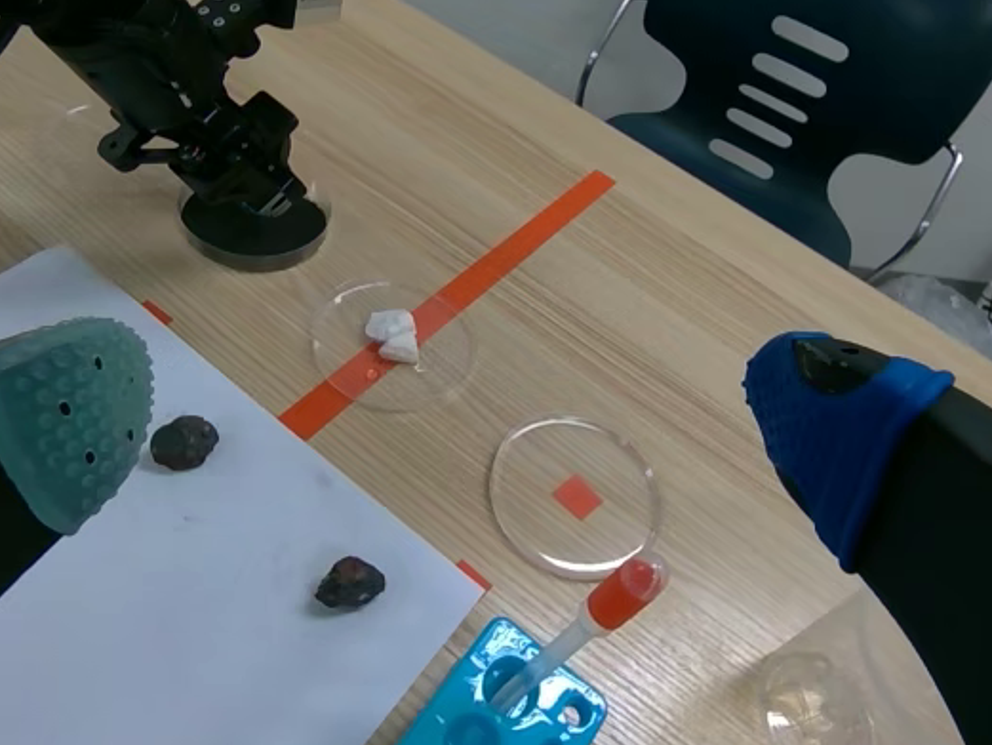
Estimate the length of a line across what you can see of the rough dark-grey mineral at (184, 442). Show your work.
Physical size ~ 2.4 cm
Endpoints: (184, 416), (184, 469)
Size in the image = 469 - 416 = 53 px
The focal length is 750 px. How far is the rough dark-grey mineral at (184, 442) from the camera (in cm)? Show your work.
Distance from the camera = focal length * physical size / size in the image = 750 * 2.4 / 53 = 34.0 cm
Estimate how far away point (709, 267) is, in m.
0.539
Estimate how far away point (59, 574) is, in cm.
30.4
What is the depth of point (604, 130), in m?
0.620
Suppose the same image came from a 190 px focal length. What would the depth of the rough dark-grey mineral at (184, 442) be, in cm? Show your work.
Distance from the camera = focal length * physical size / size in the image = 190 * 2.4 / 53 = 8.6 cm
